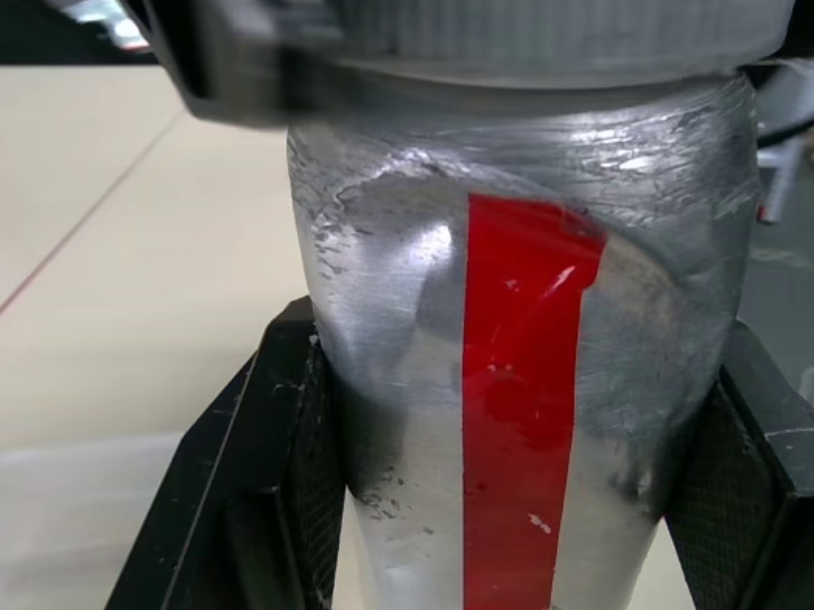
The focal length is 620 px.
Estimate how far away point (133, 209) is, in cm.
39.9
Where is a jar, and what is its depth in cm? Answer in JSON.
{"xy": [517, 397], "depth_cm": 6.1}
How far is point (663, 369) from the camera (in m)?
0.061
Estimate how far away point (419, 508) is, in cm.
7.2
